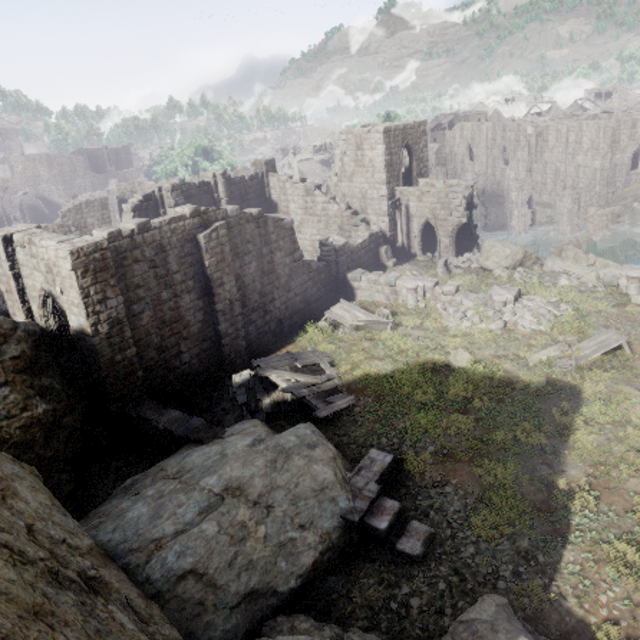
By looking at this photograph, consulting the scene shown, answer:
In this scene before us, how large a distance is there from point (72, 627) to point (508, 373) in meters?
15.0

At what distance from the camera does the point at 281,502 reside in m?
11.7

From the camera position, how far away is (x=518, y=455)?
533 inches

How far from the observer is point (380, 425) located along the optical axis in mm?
15993

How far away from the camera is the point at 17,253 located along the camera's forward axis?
57.1 feet

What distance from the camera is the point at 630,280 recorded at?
22.4m

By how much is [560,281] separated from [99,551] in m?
23.7

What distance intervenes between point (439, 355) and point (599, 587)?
33.4 feet

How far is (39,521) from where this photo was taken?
9092mm

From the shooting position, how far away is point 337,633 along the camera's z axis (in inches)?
375

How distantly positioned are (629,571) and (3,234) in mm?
20993

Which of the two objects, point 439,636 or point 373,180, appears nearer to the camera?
point 439,636

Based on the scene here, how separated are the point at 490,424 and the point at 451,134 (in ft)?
216

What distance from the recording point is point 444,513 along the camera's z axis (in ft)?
40.1

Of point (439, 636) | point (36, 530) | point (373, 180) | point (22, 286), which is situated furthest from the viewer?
point (373, 180)

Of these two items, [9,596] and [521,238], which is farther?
[521,238]

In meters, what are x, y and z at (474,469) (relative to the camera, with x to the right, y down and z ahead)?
(4.32, 4.08, 13.12)

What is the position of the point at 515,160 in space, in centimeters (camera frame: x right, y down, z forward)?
(2598, -2130, 5732)

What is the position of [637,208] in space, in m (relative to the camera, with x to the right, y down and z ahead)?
(32.10, -11.29, 43.54)

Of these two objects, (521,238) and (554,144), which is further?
(554,144)

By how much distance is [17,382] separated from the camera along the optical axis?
13.3m

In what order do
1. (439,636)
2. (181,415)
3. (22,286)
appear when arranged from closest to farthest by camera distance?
(439,636), (181,415), (22,286)

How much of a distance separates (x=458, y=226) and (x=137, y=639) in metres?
29.4
